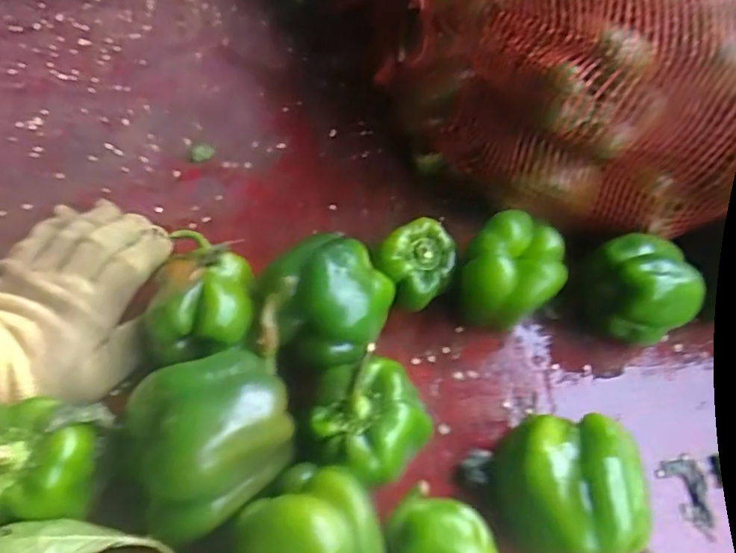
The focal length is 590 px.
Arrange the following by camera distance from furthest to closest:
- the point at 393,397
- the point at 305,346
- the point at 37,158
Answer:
the point at 37,158
the point at 305,346
the point at 393,397

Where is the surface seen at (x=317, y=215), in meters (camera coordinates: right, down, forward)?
(-0.045, -0.054, 0.526)

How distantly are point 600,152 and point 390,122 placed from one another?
0.648 feet

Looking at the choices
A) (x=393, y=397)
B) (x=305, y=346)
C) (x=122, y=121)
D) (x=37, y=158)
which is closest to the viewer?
(x=393, y=397)

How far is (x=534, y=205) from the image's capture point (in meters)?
0.485

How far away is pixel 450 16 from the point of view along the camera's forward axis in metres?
0.458

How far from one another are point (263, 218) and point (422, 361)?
0.646ft

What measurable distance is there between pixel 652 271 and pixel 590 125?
0.379 ft

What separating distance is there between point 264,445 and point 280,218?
24.5 cm

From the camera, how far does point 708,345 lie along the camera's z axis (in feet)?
1.620

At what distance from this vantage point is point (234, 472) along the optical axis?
329mm

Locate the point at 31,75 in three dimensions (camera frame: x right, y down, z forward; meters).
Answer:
(-0.358, -0.213, 0.626)

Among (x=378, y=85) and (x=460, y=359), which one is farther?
(x=378, y=85)

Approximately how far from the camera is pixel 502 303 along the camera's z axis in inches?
17.26

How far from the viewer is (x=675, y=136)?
1.398ft

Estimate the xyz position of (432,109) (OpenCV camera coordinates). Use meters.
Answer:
(0.056, -0.144, 0.508)

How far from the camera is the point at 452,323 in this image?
1.547 ft

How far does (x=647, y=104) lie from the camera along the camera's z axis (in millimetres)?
420

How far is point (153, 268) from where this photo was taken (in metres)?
0.389

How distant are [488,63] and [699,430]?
322mm

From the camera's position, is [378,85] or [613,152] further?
[378,85]

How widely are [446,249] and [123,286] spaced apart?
22.6 centimetres

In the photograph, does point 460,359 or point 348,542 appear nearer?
point 348,542
